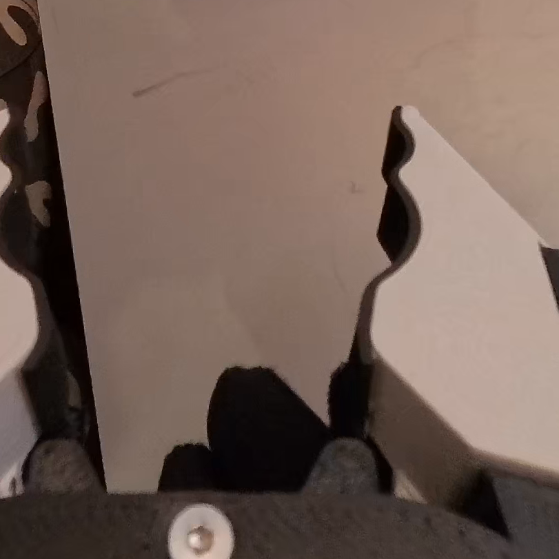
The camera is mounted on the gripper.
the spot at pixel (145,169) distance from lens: 224 millimetres.
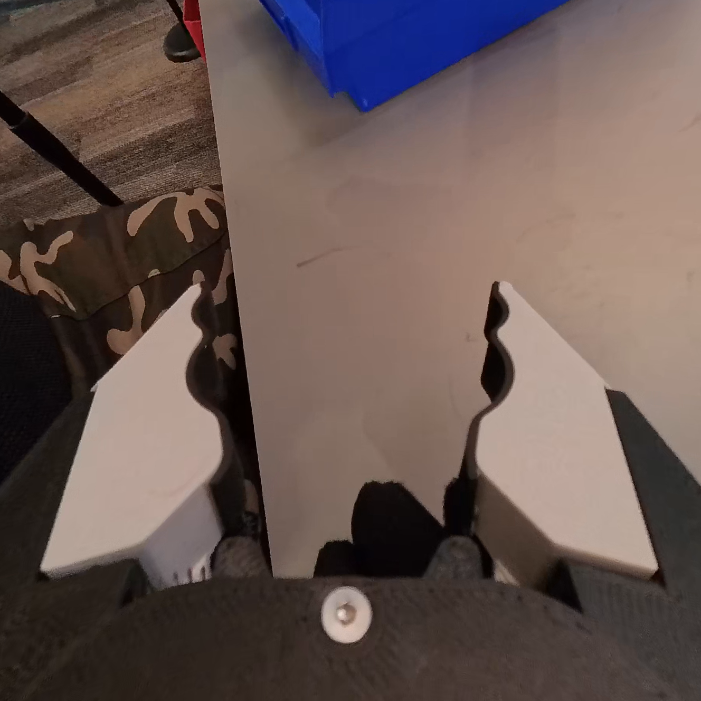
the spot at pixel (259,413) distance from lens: 219 millimetres.
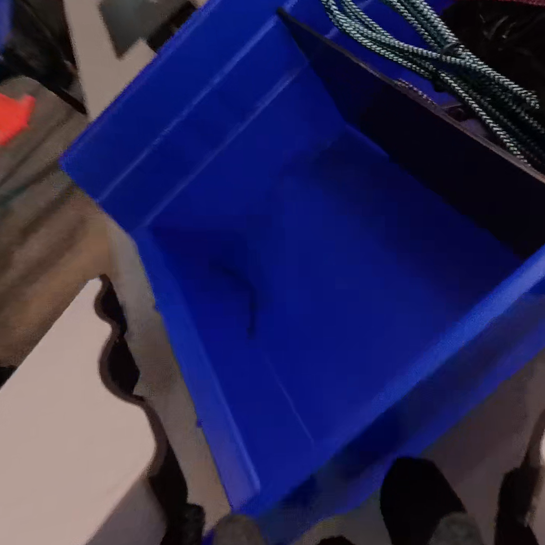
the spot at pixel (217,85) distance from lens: 246 millimetres.
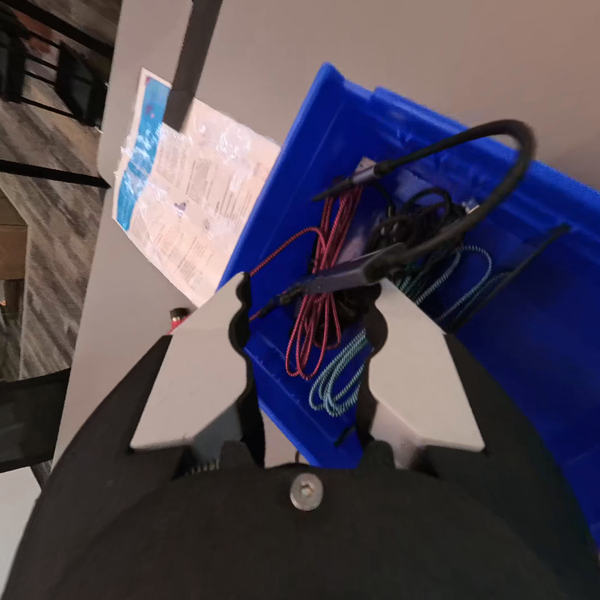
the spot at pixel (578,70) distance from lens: 165 millimetres.
